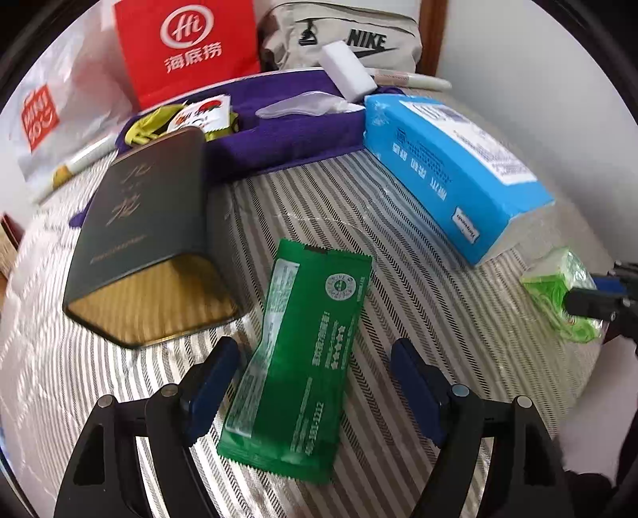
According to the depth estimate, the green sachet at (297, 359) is 0.114 m from the camera.
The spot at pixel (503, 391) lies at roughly 0.104 m from the camera.
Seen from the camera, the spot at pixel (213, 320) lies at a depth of 0.117 m.
